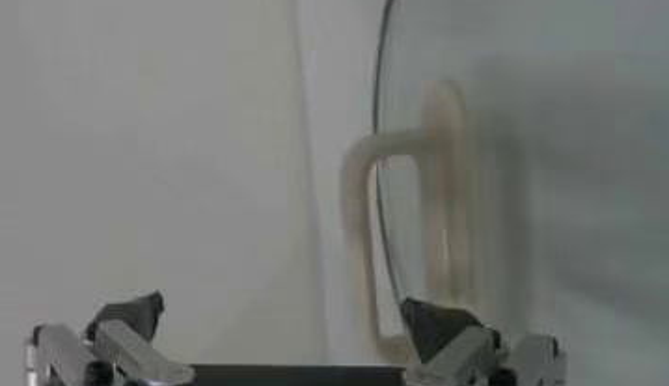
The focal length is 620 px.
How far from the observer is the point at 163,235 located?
1.734 feet

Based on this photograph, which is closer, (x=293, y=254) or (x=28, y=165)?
(x=28, y=165)

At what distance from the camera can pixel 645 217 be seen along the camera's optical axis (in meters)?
0.184

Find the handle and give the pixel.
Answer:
(358, 226)

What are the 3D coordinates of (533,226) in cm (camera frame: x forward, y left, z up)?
(23.2, -7.1, -1.2)

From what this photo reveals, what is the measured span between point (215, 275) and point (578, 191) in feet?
1.301

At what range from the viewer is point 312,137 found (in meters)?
0.521

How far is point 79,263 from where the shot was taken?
511 millimetres

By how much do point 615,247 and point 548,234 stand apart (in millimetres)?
30

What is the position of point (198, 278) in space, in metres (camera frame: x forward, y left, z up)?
(0.546, 0.123, -0.077)

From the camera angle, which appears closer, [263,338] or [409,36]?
[409,36]

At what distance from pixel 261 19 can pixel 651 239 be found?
397 millimetres

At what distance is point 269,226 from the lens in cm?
55.6

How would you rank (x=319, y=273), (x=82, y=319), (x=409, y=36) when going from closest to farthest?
(x=409, y=36)
(x=82, y=319)
(x=319, y=273)

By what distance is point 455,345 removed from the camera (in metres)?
0.183

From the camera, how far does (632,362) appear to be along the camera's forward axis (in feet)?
0.653

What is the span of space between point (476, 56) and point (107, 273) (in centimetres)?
39.2

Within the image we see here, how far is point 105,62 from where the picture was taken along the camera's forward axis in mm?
484
